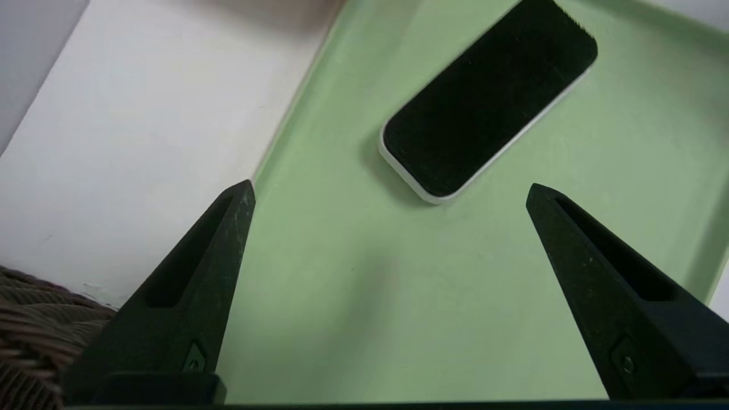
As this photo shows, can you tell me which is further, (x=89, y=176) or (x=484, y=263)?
(x=89, y=176)

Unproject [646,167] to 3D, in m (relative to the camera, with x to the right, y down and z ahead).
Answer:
(0.173, -0.024, 0.223)

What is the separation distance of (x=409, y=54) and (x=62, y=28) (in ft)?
0.763

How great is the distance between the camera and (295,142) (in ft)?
0.772

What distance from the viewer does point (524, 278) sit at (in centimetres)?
22.0

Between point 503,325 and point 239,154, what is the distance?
0.645 ft

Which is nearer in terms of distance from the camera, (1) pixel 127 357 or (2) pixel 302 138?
(1) pixel 127 357

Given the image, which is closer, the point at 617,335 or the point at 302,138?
the point at 617,335

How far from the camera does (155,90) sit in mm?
248

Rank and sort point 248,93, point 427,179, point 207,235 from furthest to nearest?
1. point 248,93
2. point 427,179
3. point 207,235

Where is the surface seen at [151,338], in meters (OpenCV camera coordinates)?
(-0.039, 0.024, 0.067)

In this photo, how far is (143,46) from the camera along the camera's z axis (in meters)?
0.251

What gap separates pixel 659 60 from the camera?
0.229 metres

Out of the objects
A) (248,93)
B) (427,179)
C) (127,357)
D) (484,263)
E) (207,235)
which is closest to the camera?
(127,357)

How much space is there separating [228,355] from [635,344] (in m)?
0.216

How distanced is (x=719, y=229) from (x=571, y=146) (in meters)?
0.099

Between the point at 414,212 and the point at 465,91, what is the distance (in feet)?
0.248

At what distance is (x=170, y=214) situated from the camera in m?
0.239

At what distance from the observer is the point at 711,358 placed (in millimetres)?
63

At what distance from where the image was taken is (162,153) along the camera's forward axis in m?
0.244

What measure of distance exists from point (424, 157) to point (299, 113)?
0.087 meters

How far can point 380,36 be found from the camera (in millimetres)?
239

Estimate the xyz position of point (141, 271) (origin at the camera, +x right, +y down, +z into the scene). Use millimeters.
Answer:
(-145, 42, 237)
